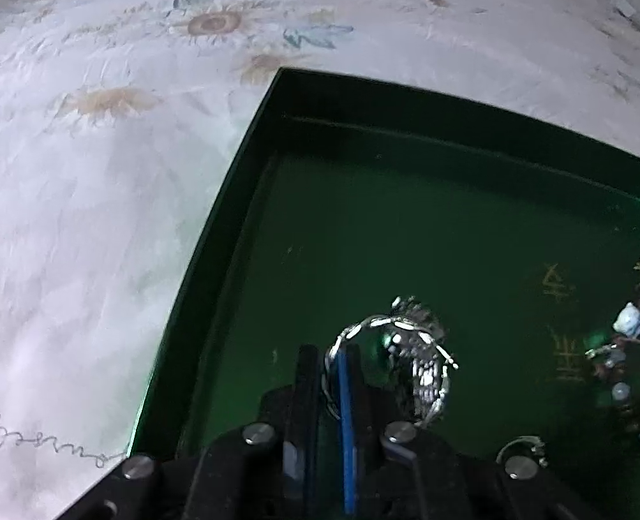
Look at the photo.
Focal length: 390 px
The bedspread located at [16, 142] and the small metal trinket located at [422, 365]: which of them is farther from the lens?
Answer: The bedspread
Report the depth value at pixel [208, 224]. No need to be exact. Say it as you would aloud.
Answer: Five inches
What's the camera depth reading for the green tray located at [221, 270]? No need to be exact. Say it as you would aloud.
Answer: Six inches
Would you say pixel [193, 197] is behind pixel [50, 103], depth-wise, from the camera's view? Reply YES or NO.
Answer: NO
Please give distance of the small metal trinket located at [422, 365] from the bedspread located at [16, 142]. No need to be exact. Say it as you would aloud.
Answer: Eleven inches
